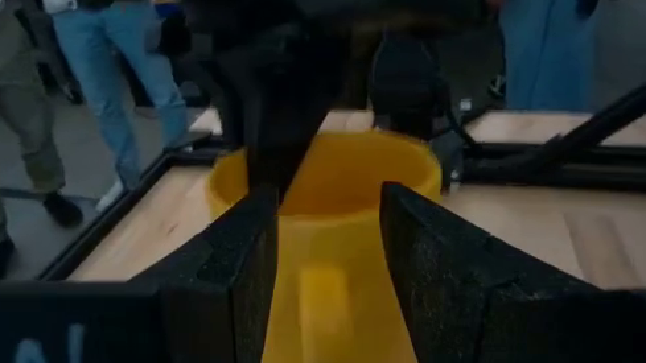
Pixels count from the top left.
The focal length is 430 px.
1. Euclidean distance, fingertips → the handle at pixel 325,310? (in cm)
about 3.4 cm
